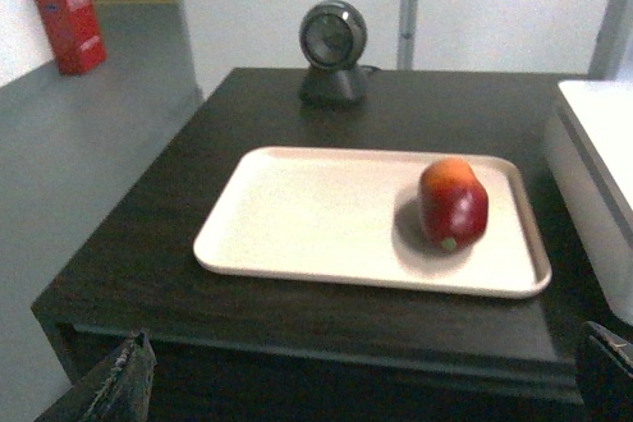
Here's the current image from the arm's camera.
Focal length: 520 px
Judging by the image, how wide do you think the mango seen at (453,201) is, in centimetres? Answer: Roughly 5.8 centimetres.
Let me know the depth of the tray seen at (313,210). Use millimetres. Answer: Roughly 519 millimetres.
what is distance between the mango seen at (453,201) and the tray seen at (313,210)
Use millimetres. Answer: Roughly 148 millimetres.
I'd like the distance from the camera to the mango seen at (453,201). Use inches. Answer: Roughly 16.8 inches.
